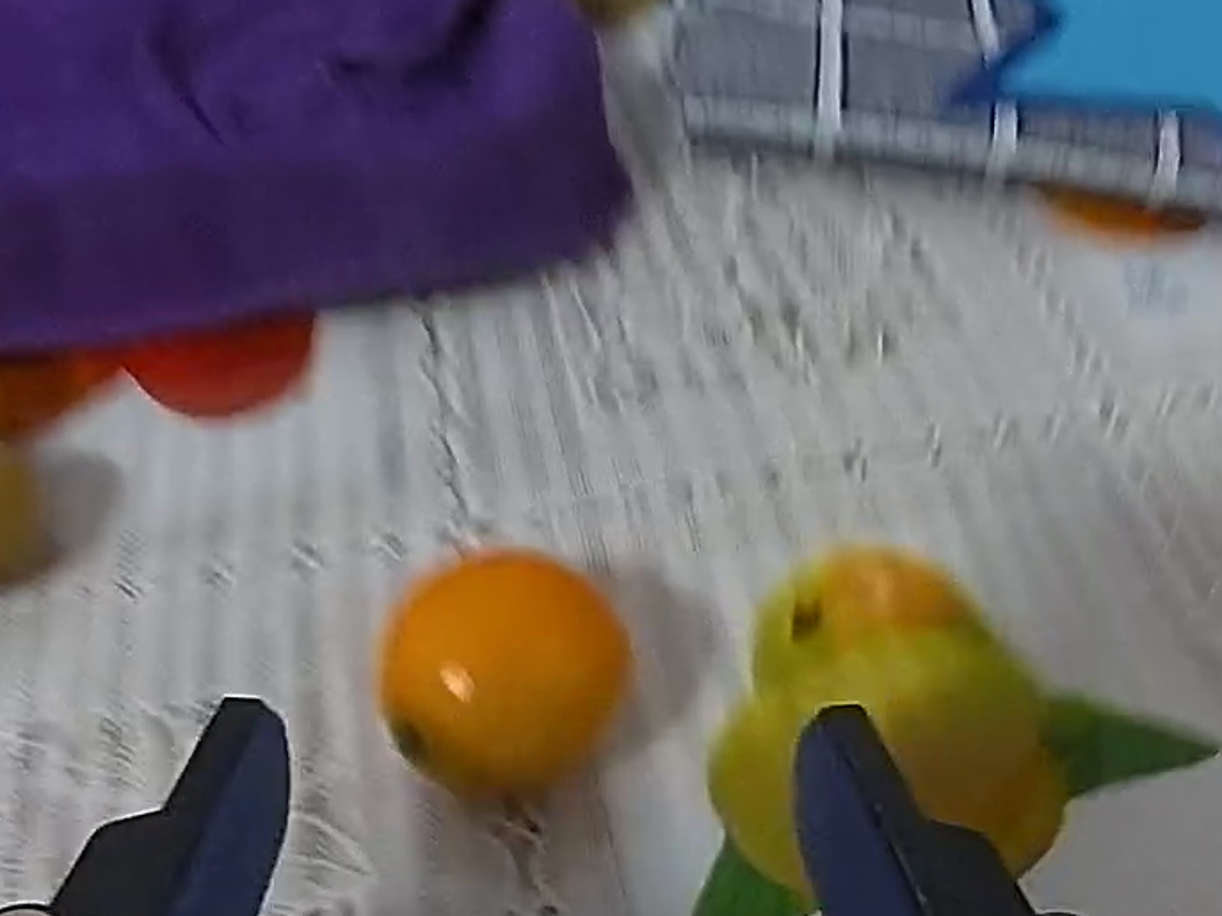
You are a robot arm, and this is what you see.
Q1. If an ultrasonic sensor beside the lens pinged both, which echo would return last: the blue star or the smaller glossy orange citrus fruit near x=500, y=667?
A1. The blue star.

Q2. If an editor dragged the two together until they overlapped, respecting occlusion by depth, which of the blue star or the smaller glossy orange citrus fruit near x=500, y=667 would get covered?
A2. The blue star.

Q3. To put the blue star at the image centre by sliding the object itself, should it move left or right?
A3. Left.

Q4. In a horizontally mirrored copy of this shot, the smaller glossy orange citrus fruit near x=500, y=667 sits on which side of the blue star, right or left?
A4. Right.

